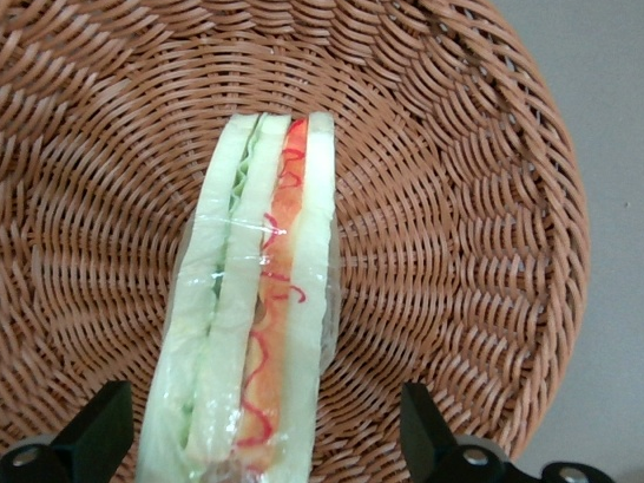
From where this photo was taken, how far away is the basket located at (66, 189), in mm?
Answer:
Roughly 217 millimeters from the viewpoint.
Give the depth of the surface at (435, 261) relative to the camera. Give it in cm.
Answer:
The surface at (435, 261) sits about 22.9 centimeters away.
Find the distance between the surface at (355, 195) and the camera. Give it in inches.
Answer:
Around 8.7 inches.
